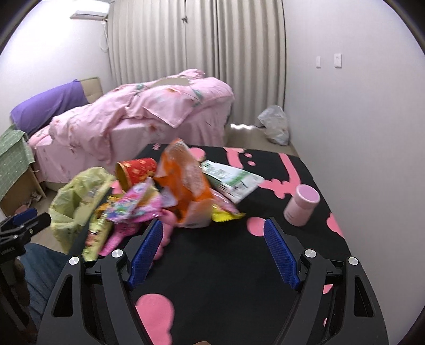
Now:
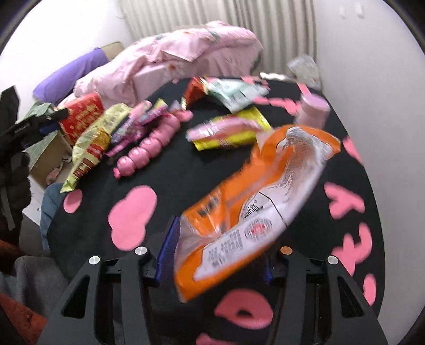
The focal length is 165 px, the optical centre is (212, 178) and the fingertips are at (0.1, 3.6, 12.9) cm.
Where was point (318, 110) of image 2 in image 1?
[310, 203]
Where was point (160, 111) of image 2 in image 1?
[155, 208]
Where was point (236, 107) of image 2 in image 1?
[239, 198]
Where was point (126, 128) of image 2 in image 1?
[116, 217]
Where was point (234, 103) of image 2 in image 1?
[236, 192]
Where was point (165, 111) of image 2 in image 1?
[161, 209]
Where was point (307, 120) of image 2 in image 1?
[298, 211]
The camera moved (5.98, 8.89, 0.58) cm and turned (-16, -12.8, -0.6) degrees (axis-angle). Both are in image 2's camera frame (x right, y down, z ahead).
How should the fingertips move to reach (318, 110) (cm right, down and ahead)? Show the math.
Same point in image 1: (310, 203)
Lens distortion: too large to triangulate
Depth by eye ≈ 20.0 cm
Right of the camera ≈ 16.4 cm
Down from the camera ≈ -10.5 cm
Offset = (right, down, depth) − fingertips = (16.4, -10.5, 20.0) − (0.1, 3.6, 12.9) = (16.3, -14.1, 7.1) cm
If I closed now, would that point be between the fingertips? no
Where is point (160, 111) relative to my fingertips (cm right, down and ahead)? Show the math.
Same point in image 1: (155, 208)
Lens distortion: too large to triangulate
Depth by eye ≈ 24.8 cm
Right of the camera ≈ -8.8 cm
Down from the camera ≈ -11.2 cm
Offset = (right, down, depth) − fingertips = (-8.8, -11.2, 24.8) − (0.1, 3.6, 12.9) = (-8.9, -14.8, 11.9) cm
If I closed now, would that point be between the fingertips? no
